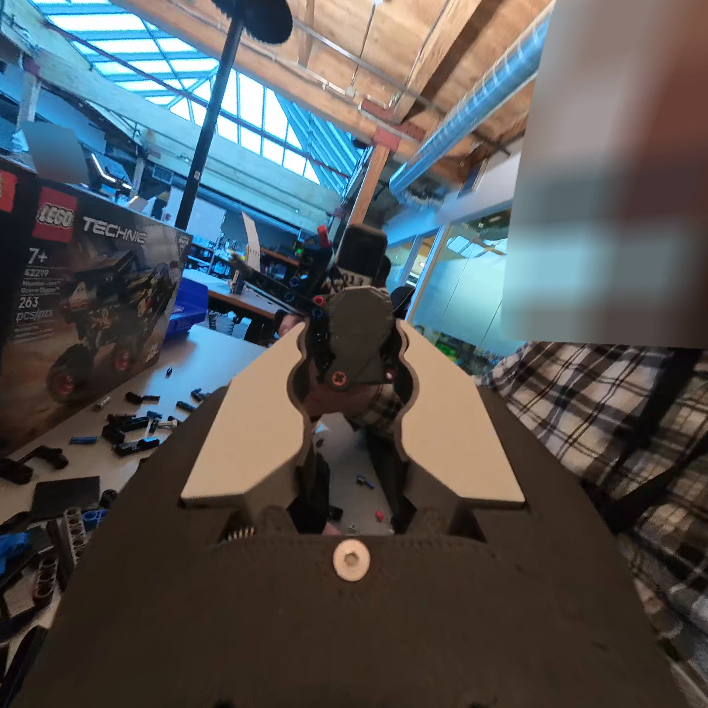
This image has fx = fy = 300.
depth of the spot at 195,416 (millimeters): 82
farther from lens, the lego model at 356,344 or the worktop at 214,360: worktop
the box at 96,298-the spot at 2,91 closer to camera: box at 96,298
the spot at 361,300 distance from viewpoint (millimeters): 128
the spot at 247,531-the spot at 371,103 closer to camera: spot at 247,531
